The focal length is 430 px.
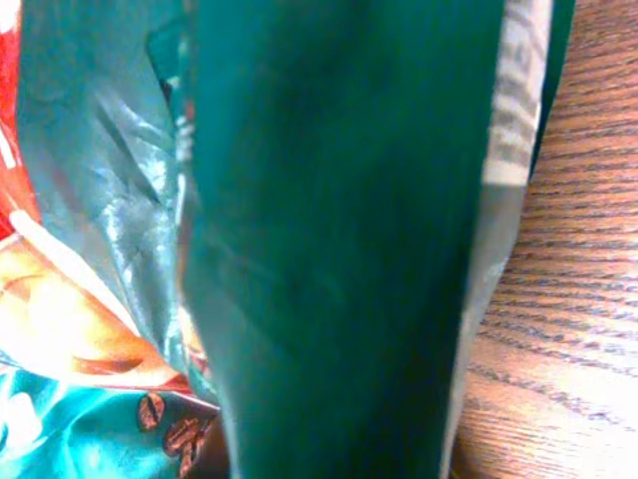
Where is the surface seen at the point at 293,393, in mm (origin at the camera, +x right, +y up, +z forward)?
(-4, -24, 68)

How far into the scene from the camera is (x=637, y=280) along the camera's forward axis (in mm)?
91

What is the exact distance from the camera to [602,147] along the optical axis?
0.293 feet

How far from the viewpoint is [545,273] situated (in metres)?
0.10

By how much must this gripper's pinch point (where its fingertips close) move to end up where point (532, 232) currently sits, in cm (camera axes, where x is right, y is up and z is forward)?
(4.8, 3.6, 0.4)

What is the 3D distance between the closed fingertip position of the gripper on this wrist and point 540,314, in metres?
0.06

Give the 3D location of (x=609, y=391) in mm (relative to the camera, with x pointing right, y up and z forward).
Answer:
(67, -35, 97)

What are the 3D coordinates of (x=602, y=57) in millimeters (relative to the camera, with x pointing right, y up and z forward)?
(58, 37, 86)

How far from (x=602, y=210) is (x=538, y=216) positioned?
0.01 meters

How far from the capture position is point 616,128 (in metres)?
0.09

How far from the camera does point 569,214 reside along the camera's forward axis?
0.10 meters

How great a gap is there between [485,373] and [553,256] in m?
0.04

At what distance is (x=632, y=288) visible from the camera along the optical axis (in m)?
0.09

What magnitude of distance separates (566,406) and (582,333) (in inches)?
0.76

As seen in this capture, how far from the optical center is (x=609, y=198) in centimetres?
9.0

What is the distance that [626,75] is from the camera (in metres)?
0.09

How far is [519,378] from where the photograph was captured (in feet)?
0.35

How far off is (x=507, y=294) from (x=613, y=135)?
42mm

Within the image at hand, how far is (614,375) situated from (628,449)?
18 millimetres
